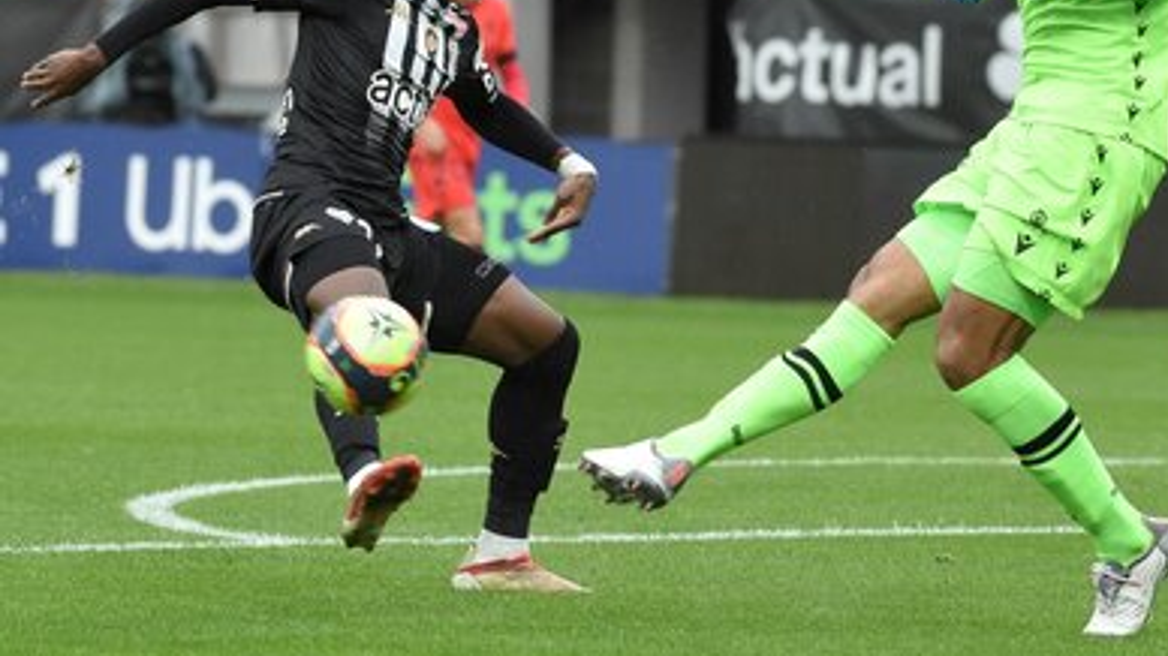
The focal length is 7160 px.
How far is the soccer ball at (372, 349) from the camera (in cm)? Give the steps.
Edge pixels: (304, 353), (425, 353)
Physical size ≈ 29.2 cm
Size in pixels = 425 − 304 = 121 px
Distance from the camera = focal length × physical size ÷ size in pixels = 7160 × 29.2 ÷ 121 = 1727.9 cm
